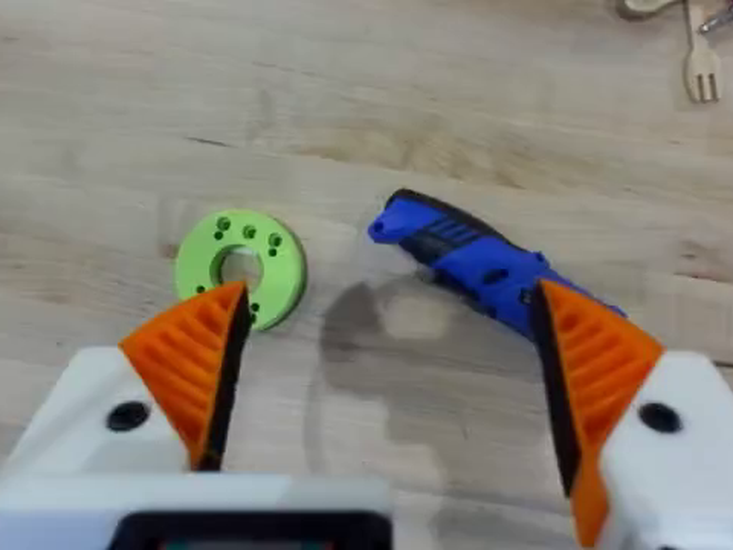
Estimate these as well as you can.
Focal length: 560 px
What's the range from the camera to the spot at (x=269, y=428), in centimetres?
40.4cm
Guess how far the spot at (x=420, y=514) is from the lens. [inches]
15.5in
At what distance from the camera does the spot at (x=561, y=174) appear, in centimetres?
40.5cm
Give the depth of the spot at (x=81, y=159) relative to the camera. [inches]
16.7in
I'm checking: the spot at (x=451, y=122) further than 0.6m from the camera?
no
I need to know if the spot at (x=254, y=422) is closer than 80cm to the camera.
yes
